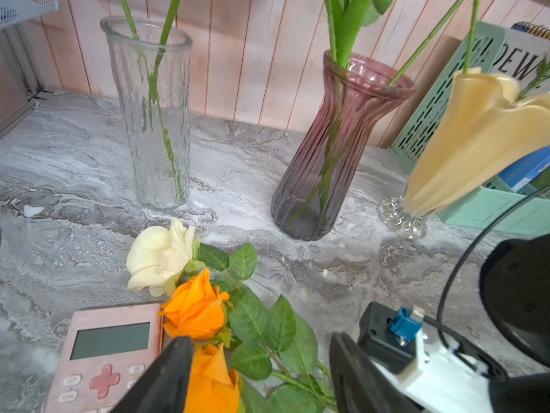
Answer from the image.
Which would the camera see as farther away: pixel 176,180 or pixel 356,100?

pixel 176,180

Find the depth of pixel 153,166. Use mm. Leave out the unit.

268

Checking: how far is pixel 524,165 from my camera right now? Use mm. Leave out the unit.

459

